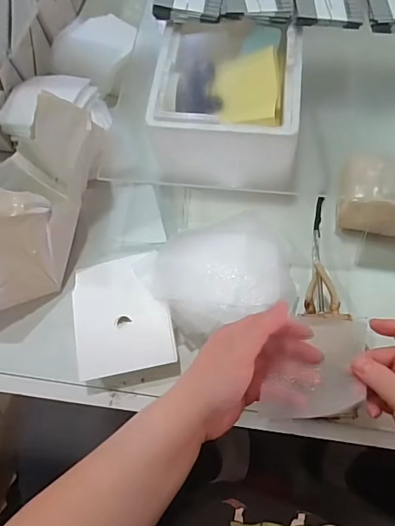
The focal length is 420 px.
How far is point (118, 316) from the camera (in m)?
0.43
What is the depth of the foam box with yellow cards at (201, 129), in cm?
51.9
